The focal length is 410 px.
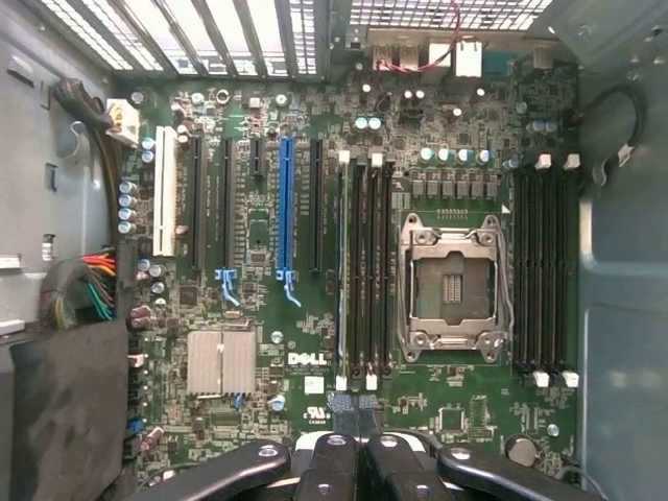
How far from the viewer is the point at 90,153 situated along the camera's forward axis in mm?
264

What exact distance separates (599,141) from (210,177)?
26.7 cm

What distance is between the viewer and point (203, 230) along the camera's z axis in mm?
284

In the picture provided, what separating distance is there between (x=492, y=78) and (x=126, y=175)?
0.269 m

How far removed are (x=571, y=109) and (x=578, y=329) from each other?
159 millimetres

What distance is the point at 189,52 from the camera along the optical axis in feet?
0.832

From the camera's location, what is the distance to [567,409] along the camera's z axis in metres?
0.291

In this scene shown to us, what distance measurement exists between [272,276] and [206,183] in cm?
7.9

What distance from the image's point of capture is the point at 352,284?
28.6cm

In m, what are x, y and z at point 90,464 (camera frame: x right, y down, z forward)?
(-0.131, 0.114, 0.220)

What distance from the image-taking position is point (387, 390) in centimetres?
28.6

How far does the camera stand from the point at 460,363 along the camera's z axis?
0.289 metres

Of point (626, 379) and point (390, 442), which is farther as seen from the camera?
point (626, 379)

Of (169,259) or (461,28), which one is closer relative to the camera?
(461,28)

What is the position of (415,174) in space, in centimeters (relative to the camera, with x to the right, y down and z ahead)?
(5.8, -5.7, 29.0)

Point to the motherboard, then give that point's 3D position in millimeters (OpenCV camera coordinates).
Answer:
[313, 313], at (-14, 41, 287)

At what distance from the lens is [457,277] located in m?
0.289
